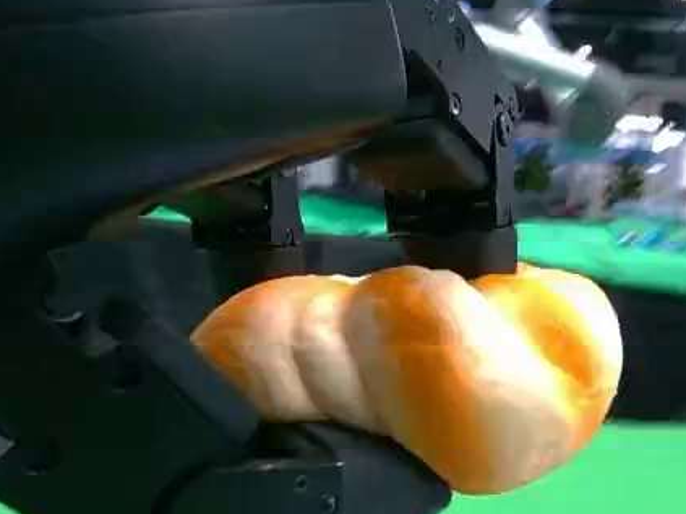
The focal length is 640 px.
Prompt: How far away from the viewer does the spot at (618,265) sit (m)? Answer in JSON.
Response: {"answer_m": 0.72}

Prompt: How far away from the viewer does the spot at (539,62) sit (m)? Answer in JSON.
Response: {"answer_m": 1.31}

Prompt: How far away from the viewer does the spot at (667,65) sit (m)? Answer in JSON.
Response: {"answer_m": 4.90}

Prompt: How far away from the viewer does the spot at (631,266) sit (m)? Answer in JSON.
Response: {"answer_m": 0.73}

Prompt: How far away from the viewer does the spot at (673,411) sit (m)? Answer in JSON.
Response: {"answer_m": 0.76}

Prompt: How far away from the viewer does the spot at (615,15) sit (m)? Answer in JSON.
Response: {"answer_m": 4.94}

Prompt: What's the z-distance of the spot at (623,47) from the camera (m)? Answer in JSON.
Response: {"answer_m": 4.96}

